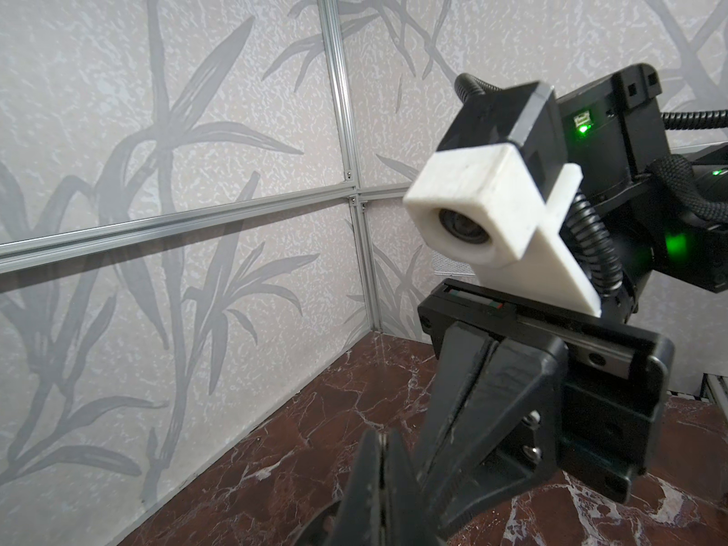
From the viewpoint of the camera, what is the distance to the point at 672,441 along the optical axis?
41.7 centimetres

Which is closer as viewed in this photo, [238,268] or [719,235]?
[719,235]

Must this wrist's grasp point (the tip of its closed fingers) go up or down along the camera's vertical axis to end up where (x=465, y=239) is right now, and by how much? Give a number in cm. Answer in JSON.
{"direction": "up", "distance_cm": 6.1}

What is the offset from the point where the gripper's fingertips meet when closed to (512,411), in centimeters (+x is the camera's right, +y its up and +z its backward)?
(4.7, 0.4, -1.2)

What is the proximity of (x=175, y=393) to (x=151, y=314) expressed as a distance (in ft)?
0.441

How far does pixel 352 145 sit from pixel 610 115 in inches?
28.76

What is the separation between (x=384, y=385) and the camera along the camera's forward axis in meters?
0.656

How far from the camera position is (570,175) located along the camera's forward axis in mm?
99

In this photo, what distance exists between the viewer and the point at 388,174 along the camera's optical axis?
0.789 metres

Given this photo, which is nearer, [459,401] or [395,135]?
[459,401]

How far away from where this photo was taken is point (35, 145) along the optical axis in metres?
0.407

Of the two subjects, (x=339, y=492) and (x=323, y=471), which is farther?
(x=323, y=471)

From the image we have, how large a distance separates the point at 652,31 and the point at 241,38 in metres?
0.698

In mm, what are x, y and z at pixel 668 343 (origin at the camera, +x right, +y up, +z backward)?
(107, -23, -99)

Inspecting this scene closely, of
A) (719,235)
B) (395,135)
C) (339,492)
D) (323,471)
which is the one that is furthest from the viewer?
(395,135)

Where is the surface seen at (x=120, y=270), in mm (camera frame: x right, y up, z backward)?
(-357, 4, -478)

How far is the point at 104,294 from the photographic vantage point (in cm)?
46.6

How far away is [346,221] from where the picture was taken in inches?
33.53

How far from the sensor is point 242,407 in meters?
0.636

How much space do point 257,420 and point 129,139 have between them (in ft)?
1.669

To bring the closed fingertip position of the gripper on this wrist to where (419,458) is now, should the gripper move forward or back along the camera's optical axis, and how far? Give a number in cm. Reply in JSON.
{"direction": "forward", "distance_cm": 1.9}

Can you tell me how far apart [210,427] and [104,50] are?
58.0 cm

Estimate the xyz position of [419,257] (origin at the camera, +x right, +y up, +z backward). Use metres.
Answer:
(0.151, 0.039, -0.806)

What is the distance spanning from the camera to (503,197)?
0.259 ft

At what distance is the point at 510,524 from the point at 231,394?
20.10 inches

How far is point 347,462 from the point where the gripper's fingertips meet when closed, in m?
0.468

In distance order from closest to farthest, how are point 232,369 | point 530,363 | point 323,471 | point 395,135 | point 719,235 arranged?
point 530,363
point 719,235
point 323,471
point 232,369
point 395,135
